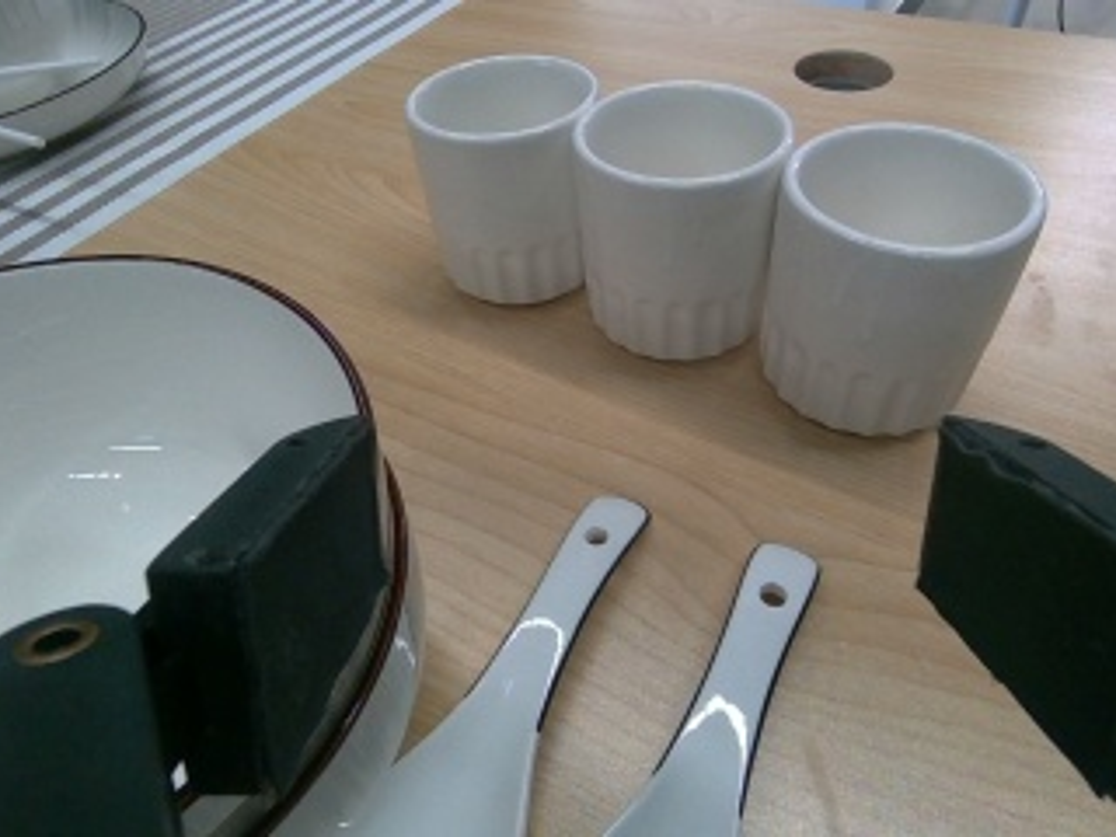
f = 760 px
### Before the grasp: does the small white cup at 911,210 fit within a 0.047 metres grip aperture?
nope

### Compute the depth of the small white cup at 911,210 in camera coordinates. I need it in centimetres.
22.1

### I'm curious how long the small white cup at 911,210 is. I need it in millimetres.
87

